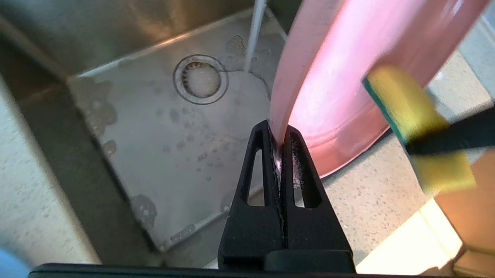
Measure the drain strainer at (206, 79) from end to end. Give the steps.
Physical span: about 11.7 cm
Endpoints: (173, 79), (227, 79)
Apparent span = 227 - 173 = 54 px
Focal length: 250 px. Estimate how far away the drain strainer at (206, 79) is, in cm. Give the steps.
Depth = focal length * physical span / apparent span = 250 * 11.7 / 54 = 54.2 cm
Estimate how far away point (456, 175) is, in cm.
16.1
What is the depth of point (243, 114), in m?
0.554
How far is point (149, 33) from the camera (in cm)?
50.1
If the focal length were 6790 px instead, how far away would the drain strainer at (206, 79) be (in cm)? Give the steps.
Depth = focal length * physical span / apparent span = 6790 * 11.7 / 54 = 1471.2 cm
